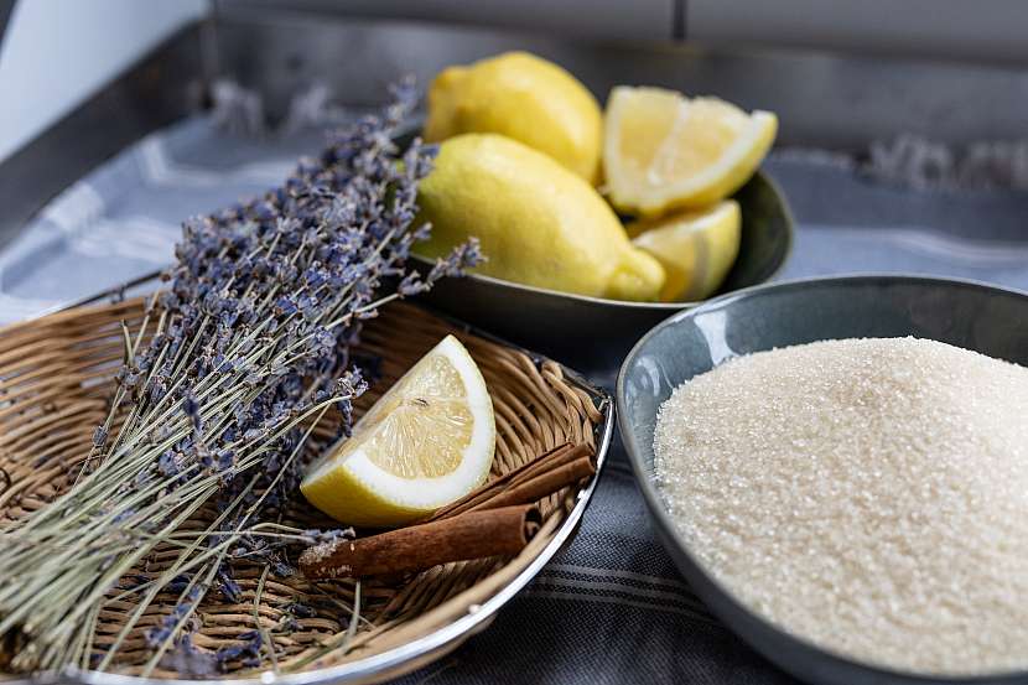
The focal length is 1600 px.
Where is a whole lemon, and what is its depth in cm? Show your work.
Position in the image: (530, 221)
Opposite edges: (434, 171), (662, 285)
Size in the image = sqrt((662 - 434)**2 + (285 - 171)**2) = 255 px
Physical size ~ 9.4 cm
Distance from the camera = focal length * physical size / size in the image = 1600 * 9.4 / 255 = 59.0 cm
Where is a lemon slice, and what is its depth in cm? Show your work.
Position in the image: (411, 445)
Opposite edges: (332, 517), (483, 380)
Size in the image = sqrt((483 - 332)**2 + (517 - 380)**2) = 204 px
Physical size ~ 6.6 cm
Distance from the camera = focal length * physical size / size in the image = 1600 * 6.6 / 204 = 51.8 cm
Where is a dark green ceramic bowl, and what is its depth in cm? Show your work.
Position in the image: (611, 318)
Opposite edges: (432, 306), (792, 239)
Size in the image = sqrt((792 - 432)**2 + (306 - 239)**2) = 366 px
Physical size ~ 13.4 cm
Distance from the camera = focal length * physical size / size in the image = 1600 * 13.4 / 366 = 58.6 cm
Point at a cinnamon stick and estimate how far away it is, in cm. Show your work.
Position in the image: (426, 545)
Opposite edges: (300, 567), (540, 523)
Size in the image = sqrt((540 - 300)**2 + (567 - 523)**2) = 244 px
Physical size ~ 7.5 cm
Distance from the camera = focal length * physical size / size in the image = 1600 * 7.5 / 244 = 49.2 cm
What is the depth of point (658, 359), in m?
0.534
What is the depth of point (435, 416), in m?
0.529
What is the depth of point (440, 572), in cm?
49.9
